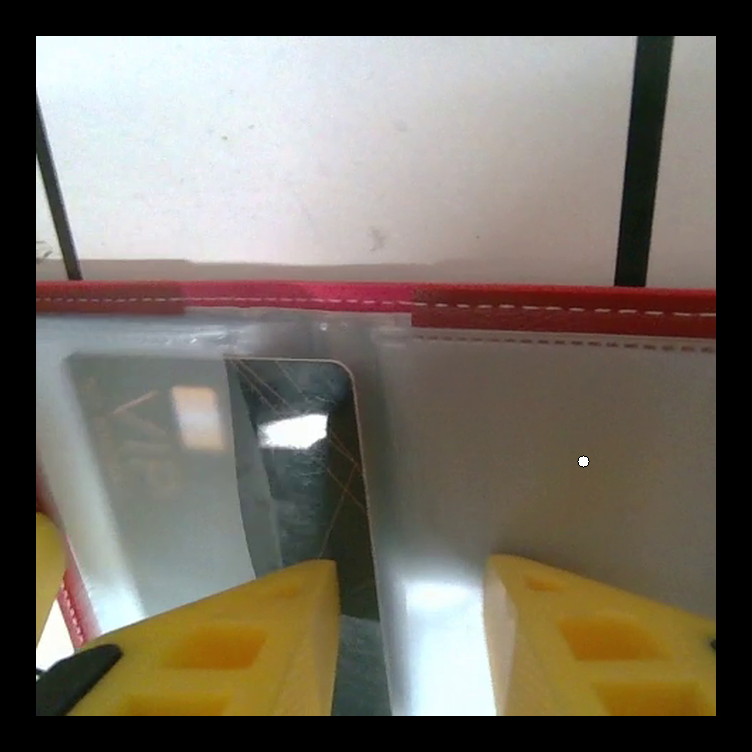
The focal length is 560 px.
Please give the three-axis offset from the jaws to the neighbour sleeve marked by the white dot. 25 millimeters right; 26 millimeters up; 0 millimeters back
